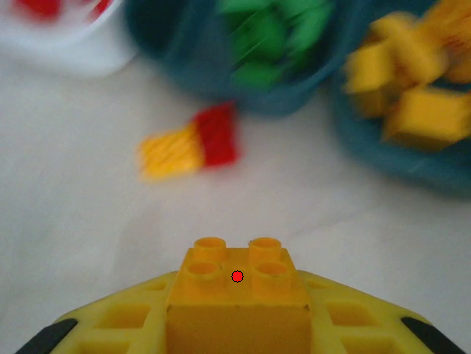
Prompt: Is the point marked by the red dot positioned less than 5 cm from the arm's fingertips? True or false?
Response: true

